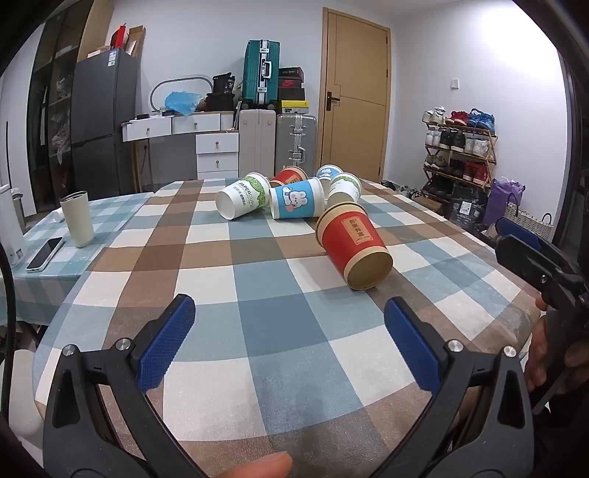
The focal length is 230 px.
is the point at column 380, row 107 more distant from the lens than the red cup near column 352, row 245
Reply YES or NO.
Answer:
YES
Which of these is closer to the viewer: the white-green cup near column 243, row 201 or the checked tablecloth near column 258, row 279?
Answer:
the checked tablecloth
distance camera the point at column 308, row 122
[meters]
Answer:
1.763 meters
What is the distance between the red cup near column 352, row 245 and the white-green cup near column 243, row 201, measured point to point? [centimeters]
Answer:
21.7 centimeters
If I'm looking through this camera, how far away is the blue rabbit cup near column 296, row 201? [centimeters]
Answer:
36.9 centimeters
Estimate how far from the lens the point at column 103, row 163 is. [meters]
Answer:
1.357 meters
